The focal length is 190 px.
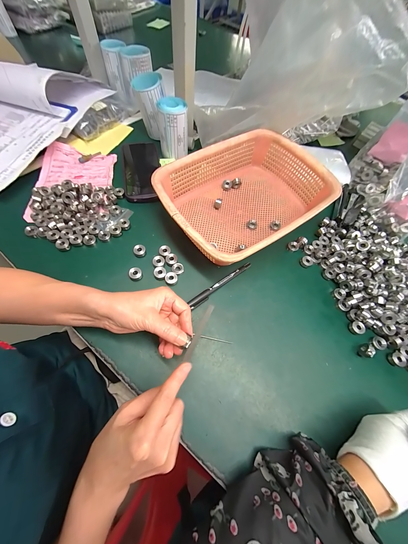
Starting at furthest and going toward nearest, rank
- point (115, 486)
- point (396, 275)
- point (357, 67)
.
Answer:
point (396, 275), point (357, 67), point (115, 486)

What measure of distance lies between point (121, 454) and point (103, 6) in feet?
4.226

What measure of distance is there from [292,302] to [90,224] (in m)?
0.374

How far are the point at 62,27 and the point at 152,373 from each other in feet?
4.198

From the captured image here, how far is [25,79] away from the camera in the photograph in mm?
384

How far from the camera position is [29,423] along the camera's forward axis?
16.3 cm

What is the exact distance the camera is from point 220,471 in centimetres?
21.9

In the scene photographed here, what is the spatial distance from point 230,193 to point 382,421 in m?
0.411

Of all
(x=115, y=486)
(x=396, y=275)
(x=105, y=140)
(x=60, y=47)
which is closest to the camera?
(x=115, y=486)

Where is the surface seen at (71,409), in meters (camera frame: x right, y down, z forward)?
(-0.169, 0.176, 0.246)

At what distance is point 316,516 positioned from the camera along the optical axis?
166 millimetres

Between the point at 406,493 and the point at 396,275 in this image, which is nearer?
the point at 406,493

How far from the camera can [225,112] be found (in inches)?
15.28

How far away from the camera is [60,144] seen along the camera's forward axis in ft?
1.346

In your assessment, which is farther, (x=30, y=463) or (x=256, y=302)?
(x=256, y=302)

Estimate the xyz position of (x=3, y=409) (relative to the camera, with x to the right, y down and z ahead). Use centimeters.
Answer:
(-15.7, 10.8, 15.1)

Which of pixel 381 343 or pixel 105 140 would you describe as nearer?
pixel 381 343

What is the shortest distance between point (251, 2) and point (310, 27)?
233 millimetres

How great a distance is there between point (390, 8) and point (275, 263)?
0.315 metres

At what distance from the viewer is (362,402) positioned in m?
0.258

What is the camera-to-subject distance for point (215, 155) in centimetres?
37.0

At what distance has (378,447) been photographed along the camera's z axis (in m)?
0.191

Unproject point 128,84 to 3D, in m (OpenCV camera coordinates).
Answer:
(-0.197, -0.486, 0.499)
